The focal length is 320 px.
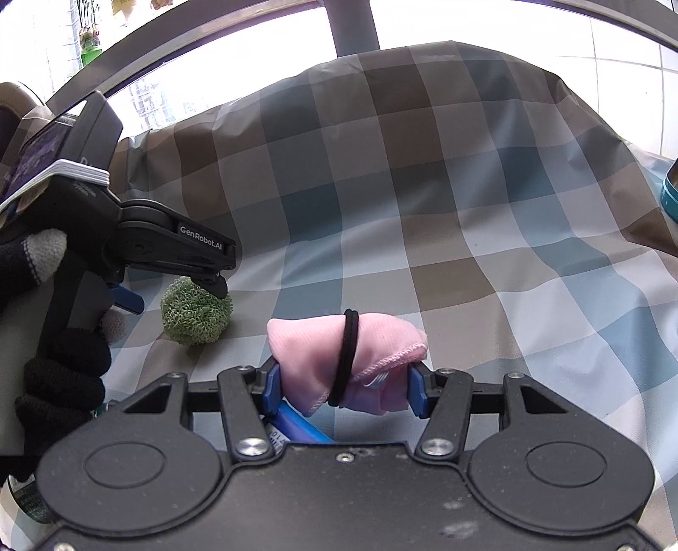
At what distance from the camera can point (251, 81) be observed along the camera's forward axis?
484 mm

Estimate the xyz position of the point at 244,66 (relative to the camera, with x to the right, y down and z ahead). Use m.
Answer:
(-0.192, -0.396, 0.468)

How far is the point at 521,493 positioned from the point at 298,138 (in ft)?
1.151

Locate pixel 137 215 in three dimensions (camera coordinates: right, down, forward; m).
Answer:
(-0.105, -0.032, 0.131)

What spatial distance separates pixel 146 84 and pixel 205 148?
40.1 centimetres

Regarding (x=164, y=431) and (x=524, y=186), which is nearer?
(x=164, y=431)

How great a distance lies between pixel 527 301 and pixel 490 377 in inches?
3.10

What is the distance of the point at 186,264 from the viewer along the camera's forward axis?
174 mm

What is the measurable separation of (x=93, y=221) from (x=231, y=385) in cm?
10.4

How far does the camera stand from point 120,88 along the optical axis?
476 mm

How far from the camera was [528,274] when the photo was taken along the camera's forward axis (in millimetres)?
242

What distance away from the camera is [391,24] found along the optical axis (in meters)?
0.378

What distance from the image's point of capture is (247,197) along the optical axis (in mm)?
342

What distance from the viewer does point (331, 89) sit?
0.309 meters

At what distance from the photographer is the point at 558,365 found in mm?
163

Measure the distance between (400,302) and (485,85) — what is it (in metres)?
0.281

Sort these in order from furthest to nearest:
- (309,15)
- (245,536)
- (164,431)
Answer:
(309,15)
(164,431)
(245,536)

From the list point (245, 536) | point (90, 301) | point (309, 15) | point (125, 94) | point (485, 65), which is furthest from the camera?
point (125, 94)

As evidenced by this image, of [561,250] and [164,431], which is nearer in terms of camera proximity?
[164,431]

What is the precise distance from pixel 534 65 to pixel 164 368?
22.10 inches

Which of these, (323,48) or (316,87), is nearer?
(316,87)

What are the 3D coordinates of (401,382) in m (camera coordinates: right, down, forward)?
(0.021, 0.040, 0.118)

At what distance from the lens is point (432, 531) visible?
0.116 feet
